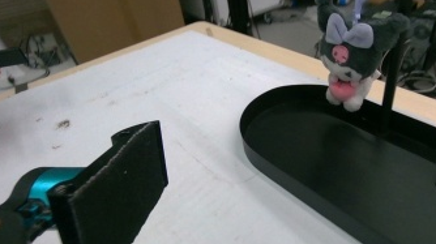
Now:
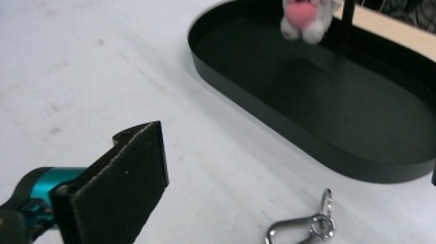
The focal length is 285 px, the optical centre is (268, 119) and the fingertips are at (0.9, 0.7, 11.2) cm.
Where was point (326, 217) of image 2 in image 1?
out of view
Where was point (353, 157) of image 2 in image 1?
out of view
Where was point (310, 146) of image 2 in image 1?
[369, 240]
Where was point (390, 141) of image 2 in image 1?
out of view
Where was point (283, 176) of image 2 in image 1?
out of view
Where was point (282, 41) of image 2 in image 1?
[323, 125]
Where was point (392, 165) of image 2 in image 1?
out of view
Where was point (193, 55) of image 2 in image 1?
[243, 141]
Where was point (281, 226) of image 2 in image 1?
out of view
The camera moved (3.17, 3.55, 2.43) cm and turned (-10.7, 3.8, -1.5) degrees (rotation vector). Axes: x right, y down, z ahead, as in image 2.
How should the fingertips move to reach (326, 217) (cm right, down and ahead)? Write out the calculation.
Same point in image 1: out of view, so can't triangulate
Estimated depth ≈ 20.1 cm
Right of the camera = (x − centre x) × depth / focal length = (326 − 268) × 20.1 / 285 = 4.1 cm
Down from the camera = (y − centre y) × depth / focal length = (217 − 119) × 20.1 / 285 = 6.9 cm
Offset = (right, down, depth) − fingertips = (4.1, 6.9, 20.1) − (0.9, 0.7, 11.2) = (3.2, 6.2, 8.9) cm
Between the fingers? no
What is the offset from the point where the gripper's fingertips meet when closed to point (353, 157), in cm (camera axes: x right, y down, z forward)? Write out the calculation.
Same point in image 1: out of view, so can't triangulate
Estimated depth ≈ 20.8 cm
Right of the camera = (x − centre x) × depth / focal length = (353 − 268) × 20.8 / 285 = 6.2 cm
Down from the camera = (y − centre y) × depth / focal length = (157 − 119) × 20.8 / 285 = 2.8 cm
Offset = (right, down, depth) − fingertips = (6.2, 2.8, 20.8) − (0.9, 0.7, 11.2) = (5.3, 2.1, 9.6) cm
Between the fingers? no
